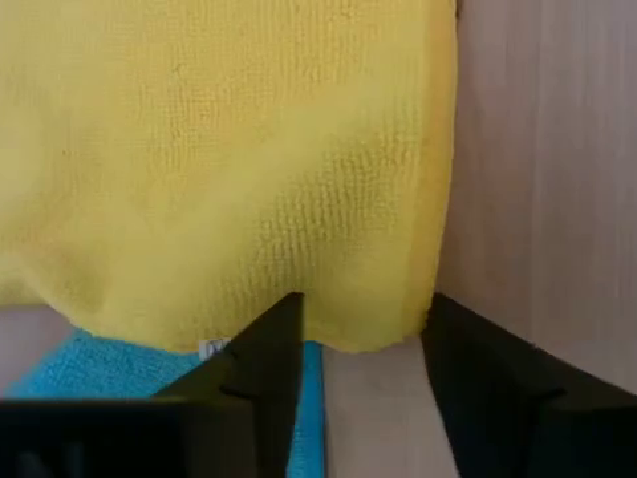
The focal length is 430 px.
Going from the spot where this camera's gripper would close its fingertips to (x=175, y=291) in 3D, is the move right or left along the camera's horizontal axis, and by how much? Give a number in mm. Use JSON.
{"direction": "left", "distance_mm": 47}

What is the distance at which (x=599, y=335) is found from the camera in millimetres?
106

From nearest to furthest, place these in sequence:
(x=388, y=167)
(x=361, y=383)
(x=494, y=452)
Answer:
1. (x=494, y=452)
2. (x=388, y=167)
3. (x=361, y=383)

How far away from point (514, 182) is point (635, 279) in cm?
3.7

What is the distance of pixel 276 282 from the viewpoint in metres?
0.104

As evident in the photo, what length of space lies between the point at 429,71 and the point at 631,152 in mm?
53

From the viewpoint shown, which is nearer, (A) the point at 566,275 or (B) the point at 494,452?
(B) the point at 494,452

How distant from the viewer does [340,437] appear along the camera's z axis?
0.126 m

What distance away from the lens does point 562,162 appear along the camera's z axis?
10.4cm

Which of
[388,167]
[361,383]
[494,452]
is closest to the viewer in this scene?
[494,452]

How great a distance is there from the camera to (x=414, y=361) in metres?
0.118

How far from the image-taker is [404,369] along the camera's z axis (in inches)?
4.72

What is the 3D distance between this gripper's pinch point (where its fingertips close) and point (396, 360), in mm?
20

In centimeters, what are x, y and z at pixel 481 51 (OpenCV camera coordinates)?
(4.0, -4.7, 10.6)

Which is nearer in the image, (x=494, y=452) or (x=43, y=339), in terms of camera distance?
(x=494, y=452)

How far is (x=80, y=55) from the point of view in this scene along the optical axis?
12.4 cm

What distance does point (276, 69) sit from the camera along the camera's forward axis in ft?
0.349

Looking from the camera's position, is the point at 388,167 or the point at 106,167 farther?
the point at 106,167

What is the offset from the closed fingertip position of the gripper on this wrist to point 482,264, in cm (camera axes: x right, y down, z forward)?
(3.2, -1.3, 0.2)

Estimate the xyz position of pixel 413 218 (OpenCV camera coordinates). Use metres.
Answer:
(0.021, -0.005, 0.097)

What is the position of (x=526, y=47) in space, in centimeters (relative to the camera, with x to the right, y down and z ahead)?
(5.0, -4.7, 10.4)

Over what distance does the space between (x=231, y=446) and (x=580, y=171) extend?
10.0 cm

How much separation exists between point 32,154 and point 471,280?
13.2 centimetres

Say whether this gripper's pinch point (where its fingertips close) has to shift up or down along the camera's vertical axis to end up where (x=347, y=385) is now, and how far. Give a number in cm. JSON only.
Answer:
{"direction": "down", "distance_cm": 2.2}

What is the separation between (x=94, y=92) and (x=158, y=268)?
0.055 metres

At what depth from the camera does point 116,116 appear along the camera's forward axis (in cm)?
12.1
